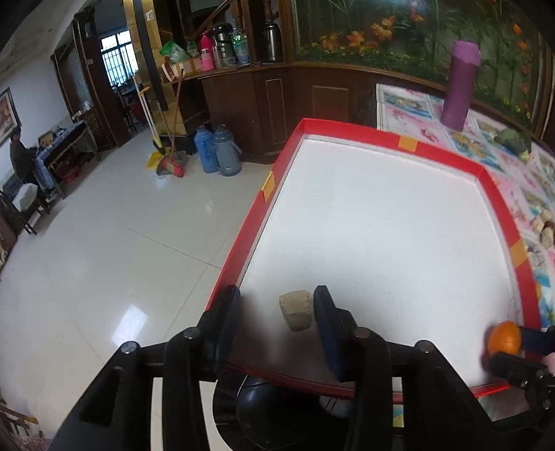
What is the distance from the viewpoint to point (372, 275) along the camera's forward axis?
13.7cm

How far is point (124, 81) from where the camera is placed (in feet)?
8.686

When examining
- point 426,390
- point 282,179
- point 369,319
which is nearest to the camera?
point 426,390

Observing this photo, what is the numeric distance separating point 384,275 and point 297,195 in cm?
9.8

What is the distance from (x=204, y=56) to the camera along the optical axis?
1.183 meters

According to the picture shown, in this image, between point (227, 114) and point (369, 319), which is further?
point (227, 114)

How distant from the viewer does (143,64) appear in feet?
4.241

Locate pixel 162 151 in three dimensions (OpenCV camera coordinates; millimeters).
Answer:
(-1113, -722, 1857)

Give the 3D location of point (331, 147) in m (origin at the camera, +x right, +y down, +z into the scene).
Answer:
(0.063, -0.092, 0.243)

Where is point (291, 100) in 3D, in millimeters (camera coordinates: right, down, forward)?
(95, -824, 1293)

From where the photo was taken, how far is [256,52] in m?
1.120

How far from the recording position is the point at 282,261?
148mm

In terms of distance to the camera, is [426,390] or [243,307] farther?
[243,307]

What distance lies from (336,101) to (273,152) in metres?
0.583

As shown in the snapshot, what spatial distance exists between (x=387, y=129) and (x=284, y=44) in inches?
47.74

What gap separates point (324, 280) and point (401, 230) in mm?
81

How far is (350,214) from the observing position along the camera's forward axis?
0.174 meters

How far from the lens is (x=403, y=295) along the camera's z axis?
0.125 metres

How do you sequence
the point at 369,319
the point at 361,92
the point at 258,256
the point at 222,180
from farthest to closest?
1. the point at 222,180
2. the point at 361,92
3. the point at 258,256
4. the point at 369,319

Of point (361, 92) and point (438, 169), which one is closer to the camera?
point (438, 169)

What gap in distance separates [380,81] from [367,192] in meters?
1.224

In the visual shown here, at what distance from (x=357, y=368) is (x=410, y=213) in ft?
0.507

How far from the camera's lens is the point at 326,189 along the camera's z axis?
0.194 metres
